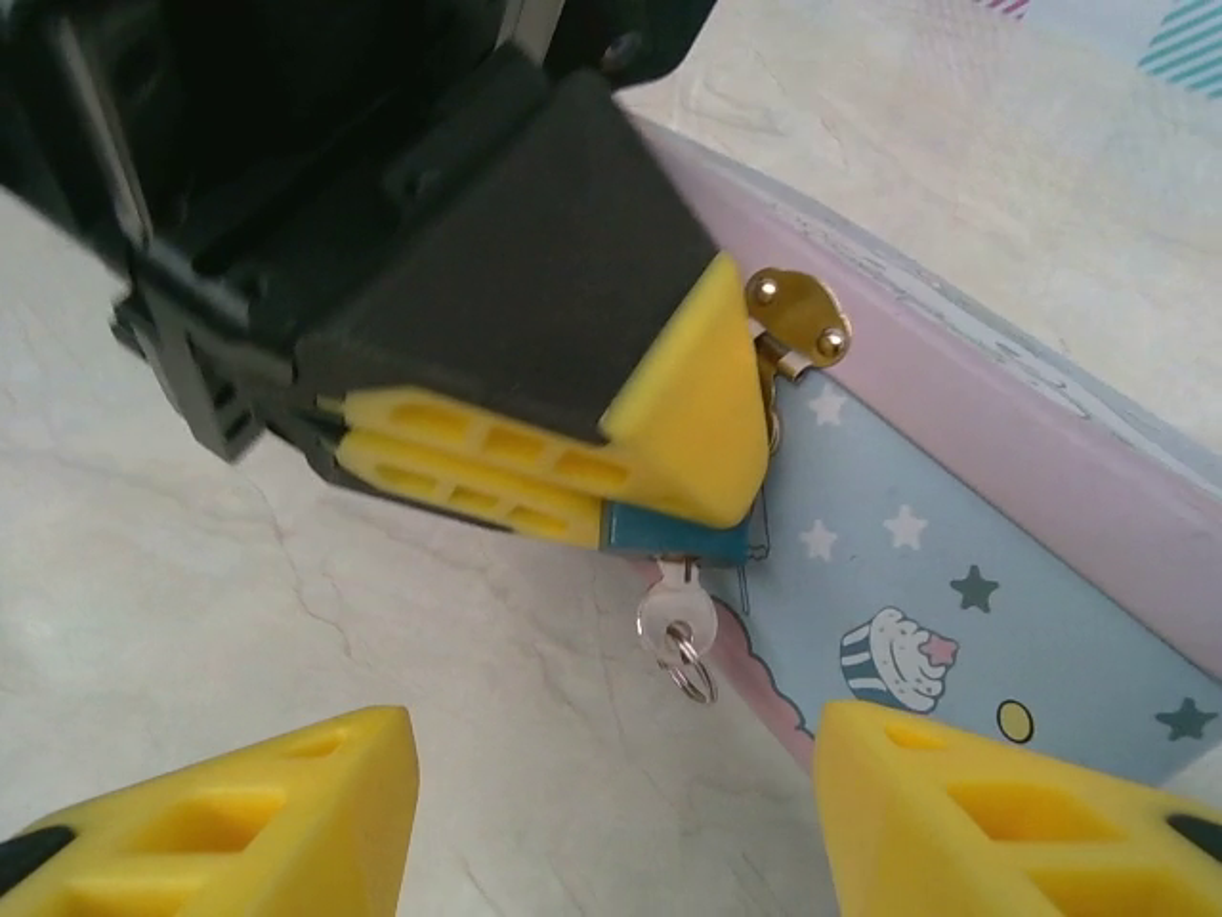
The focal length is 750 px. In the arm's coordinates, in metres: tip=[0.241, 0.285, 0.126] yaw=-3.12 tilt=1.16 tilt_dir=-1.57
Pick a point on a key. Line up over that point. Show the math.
Key: pixel (671, 616)
Going straight down, the gripper lands at: (599, 911)
Gap right in the image ~ 0.010 m
Gap up in the image ~ 0.026 m
Image right, in the arm's axes = (cos(yaw), sin(yaw)) = (cos(-3.12), sin(-3.12)) = (-1.000, -0.022)
Image up, in the arm's axes = (-sin(yaw), cos(yaw)) = (0.022, -1.000)
Move = gap right * image right + gap up * image up = 0.010 * (-1.000, -0.022) + 0.026 * (0.022, -1.000) = (-0.009, -0.026) m
Goal = tip + move = (0.241, 0.285) + (-0.009, -0.026) = (0.232, 0.259) m
Distance to move = sqrt((-0.009)**2 + (-0.026)**2) = 0.028 m
Lined up to begin with (within 0.02 m)? 0.028 >= 0.02, so no
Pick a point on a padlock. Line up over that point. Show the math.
Padlock: pixel (684, 530)
Going straight down, the gripper lands at: (599, 911)
Gap right in the image ~ 0.012 m
Gap up in the image ~ 0.037 m
Image right, in the arm's axes = (cos(yaw), sin(yaw)) = (cos(-3.12), sin(-3.12)) = (-1.000, -0.022)
Image up, in the arm's axes = (-sin(yaw), cos(yaw)) = (0.022, -1.000)
Move = gap right * image right + gap up * image up = 0.012 * (-1.000, -0.022) + 0.037 * (0.022, -1.000) = (-0.011, -0.037) m
Goal = tip + move = (0.241, 0.285) + (-0.011, -0.037) = (0.230, 0.248) m
Distance to move = sqrt((-0.011)**2 + (-0.037)**2) = 0.039 m
Lined up to begin with (within 0.02 m)? 0.039 >= 0.02, so no
